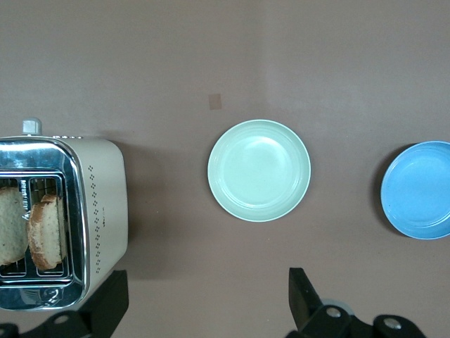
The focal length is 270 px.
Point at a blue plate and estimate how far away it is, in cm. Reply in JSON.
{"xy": [418, 191], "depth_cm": 54.5}
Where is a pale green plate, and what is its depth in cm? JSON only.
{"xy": [259, 171], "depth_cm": 54.1}
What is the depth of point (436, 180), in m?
0.54
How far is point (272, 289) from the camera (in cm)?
57.5
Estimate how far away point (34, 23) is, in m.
0.51
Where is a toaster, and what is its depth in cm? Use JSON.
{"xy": [98, 205], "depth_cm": 41.5}
